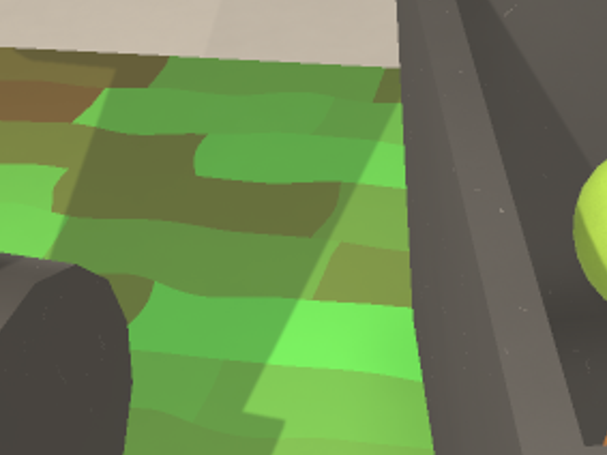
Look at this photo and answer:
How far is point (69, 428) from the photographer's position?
0.384 m

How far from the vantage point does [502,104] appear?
1.741ft

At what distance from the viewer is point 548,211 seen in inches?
22.26

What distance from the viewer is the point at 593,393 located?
56.4cm

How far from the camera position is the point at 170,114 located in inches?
30.94
